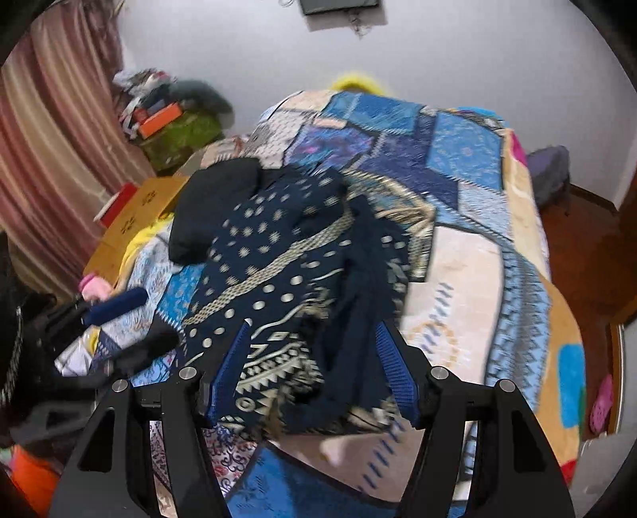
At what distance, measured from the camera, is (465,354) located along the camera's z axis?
6.96 inches

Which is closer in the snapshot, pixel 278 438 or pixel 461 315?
pixel 278 438

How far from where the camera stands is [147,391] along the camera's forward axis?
6.3 cm

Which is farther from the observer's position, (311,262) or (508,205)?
(508,205)

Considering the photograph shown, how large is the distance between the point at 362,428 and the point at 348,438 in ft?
0.049

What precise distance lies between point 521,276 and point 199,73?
1.939 m

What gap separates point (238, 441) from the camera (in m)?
0.175

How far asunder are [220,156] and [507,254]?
1074 millimetres

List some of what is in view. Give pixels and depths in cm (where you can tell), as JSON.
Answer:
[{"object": "pink striped curtain", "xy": [52, 140]}, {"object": "floor", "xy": [577, 247]}, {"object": "orange box", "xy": [159, 120], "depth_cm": 107.5}, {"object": "patchwork bedspread", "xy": [470, 167], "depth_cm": 45.6}, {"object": "green box", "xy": [179, 136], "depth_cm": 123.1}]

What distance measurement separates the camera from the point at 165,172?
146.8 cm

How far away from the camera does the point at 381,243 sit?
0.813 feet

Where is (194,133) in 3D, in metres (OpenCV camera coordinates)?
(-0.769, -0.866, 1.333)

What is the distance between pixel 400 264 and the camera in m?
0.240

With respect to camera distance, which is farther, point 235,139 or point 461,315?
point 235,139

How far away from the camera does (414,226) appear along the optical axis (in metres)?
0.284

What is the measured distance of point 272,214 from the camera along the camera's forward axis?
0.257m

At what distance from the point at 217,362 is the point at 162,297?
0.441 meters

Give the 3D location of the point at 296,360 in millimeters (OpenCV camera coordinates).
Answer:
(-10, 68, 163)
